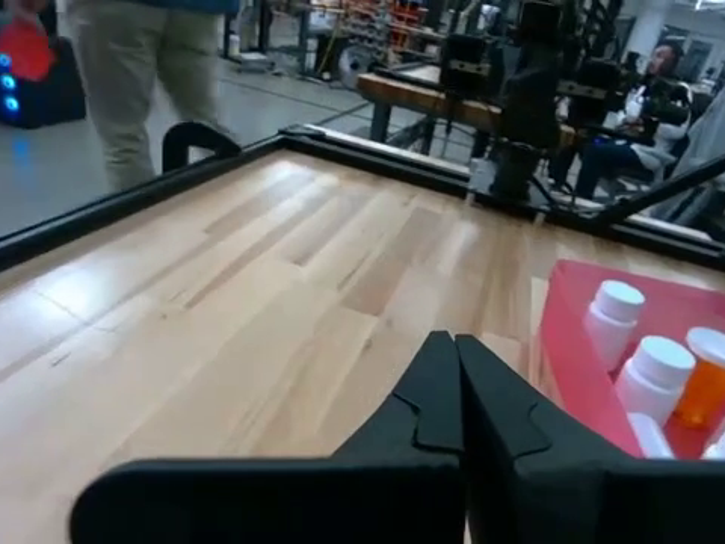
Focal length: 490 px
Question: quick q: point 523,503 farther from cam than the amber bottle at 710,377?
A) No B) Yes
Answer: A

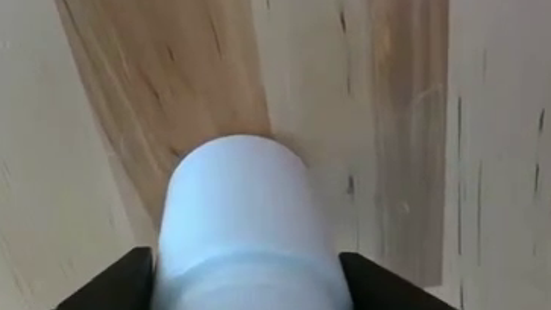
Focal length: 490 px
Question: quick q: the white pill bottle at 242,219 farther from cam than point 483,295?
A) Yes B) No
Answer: B

